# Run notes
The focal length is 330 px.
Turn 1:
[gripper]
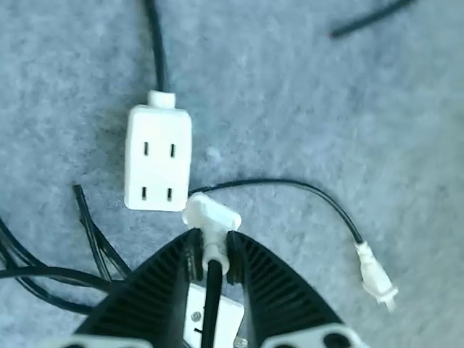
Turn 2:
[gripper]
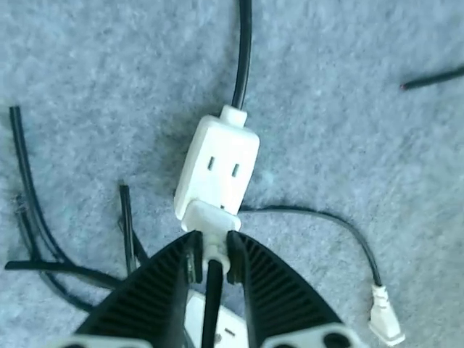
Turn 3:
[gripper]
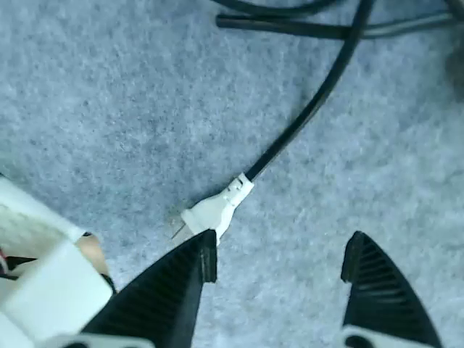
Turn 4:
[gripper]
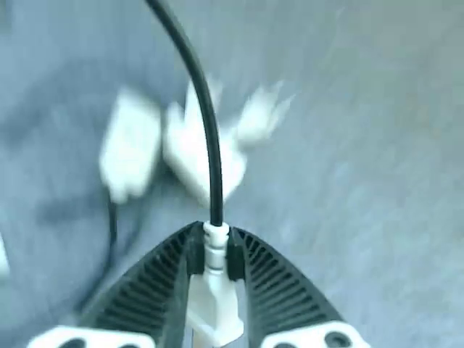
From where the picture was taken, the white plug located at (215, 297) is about 125 mm away.
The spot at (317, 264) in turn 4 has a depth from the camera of 221 mm.
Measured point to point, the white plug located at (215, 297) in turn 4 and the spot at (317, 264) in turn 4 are 115 mm apart.
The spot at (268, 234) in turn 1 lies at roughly 207 mm from the camera.
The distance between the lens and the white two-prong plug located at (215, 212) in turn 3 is 173 mm.
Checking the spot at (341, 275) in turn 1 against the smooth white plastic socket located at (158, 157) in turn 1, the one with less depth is the smooth white plastic socket located at (158, 157) in turn 1.
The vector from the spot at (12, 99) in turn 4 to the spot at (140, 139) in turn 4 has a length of 88 mm.
